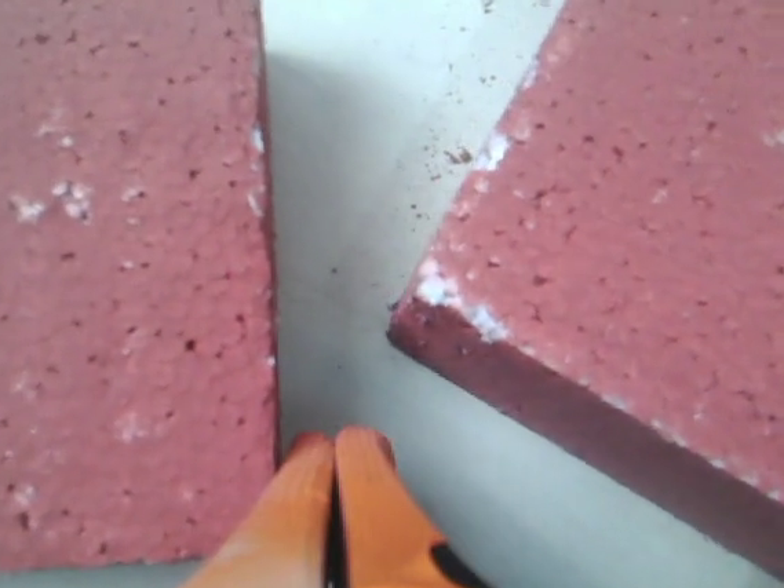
Should the TCP slide left or right to align with the askew brick seen at (x=90, y=336)? Reply in plain English.
Answer: I'd say left.
Should the arm shift up or down, in the image from its camera, to be aimed at the askew brick seen at (x=90, y=336)? Reply in plain English.
Answer: That's a move up.
Find the distance between the askew brick seen at (x=90, y=336) and the camera. Give it in centimeters. Reply in plain English.
Answer: Maybe 10.7 cm.
